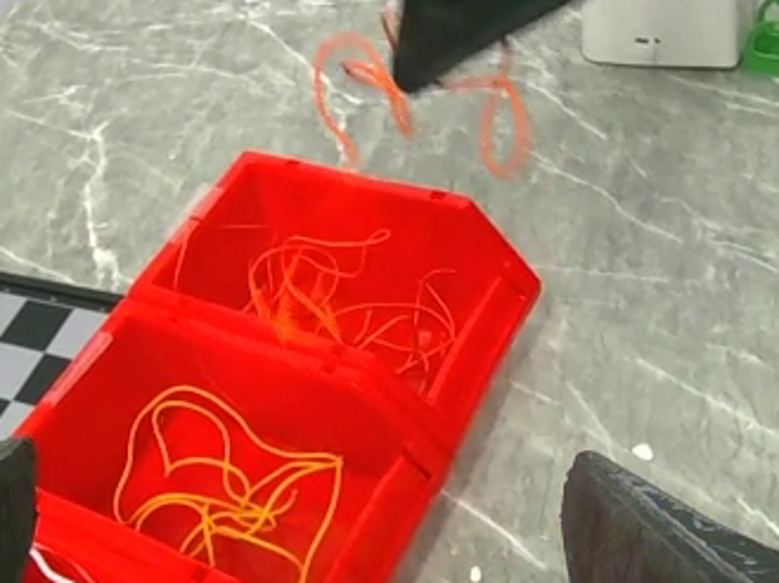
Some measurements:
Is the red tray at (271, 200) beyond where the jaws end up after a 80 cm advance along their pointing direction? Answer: nope
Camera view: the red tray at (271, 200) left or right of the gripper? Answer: left
